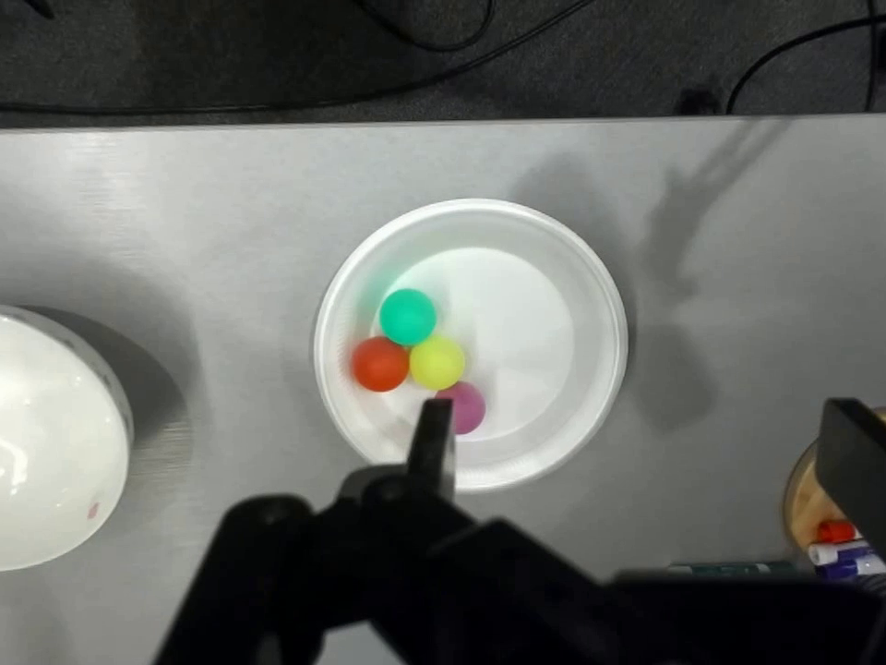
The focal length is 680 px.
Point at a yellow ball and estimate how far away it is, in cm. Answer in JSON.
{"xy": [437, 356], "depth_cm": 47.0}
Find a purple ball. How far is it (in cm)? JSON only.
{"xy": [469, 418], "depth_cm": 48.3}
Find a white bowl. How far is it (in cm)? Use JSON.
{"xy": [17, 403], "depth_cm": 45.7}
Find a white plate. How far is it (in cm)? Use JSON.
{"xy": [519, 284], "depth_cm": 49.1}
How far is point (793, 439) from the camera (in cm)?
58.1
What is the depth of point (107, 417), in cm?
45.8
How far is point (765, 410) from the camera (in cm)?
56.6
